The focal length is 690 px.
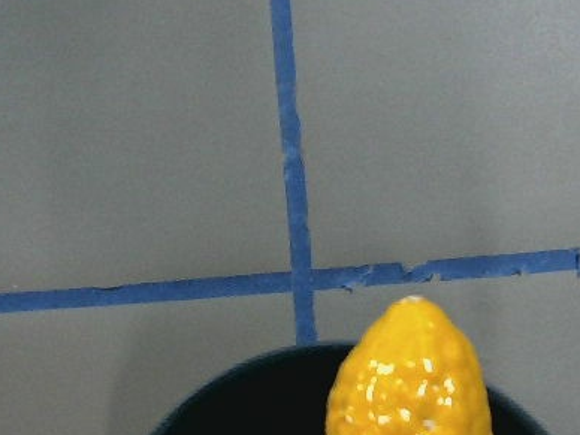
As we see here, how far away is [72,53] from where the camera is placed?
1.226 ft

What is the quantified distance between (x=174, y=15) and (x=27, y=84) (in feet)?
0.279

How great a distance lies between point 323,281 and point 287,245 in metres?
0.025

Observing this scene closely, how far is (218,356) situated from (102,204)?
9.8 centimetres

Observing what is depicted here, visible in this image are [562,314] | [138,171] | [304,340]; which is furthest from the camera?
[138,171]

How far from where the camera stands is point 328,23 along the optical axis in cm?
34.5

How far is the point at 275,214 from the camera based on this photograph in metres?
0.336

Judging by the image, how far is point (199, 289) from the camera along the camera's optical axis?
339 mm

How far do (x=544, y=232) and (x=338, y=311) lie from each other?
10.1 cm

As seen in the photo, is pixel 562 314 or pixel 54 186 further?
pixel 54 186

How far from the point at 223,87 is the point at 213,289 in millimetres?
100

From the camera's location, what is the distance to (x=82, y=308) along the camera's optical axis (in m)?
0.351

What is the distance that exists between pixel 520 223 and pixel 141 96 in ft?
0.647

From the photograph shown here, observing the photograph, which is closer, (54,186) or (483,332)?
(483,332)

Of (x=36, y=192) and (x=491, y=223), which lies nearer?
(x=491, y=223)

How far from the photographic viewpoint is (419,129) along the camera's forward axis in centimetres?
32.6

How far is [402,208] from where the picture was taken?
322 millimetres

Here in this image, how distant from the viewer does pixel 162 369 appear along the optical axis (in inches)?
13.27

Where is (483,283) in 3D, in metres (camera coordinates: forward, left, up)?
(0.309, -0.088, -0.030)

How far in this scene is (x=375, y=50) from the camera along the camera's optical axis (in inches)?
13.27

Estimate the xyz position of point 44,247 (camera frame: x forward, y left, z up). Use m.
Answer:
(0.361, 0.124, -0.016)

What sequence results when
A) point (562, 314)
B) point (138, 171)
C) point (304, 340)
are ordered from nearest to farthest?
point (562, 314)
point (304, 340)
point (138, 171)

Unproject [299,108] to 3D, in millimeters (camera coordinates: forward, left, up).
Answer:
(341, -5, 53)
